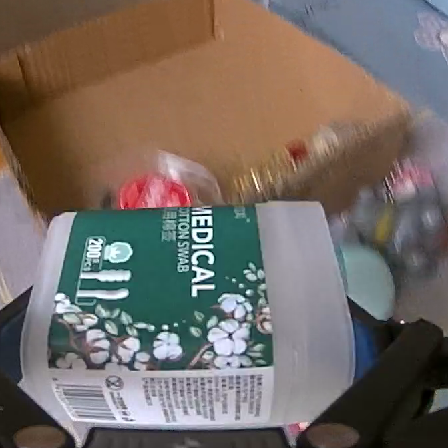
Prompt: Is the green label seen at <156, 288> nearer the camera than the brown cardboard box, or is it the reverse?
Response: green label

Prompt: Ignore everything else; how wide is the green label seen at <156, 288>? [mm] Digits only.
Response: 51

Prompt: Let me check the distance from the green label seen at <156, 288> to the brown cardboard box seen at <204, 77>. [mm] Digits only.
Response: 362

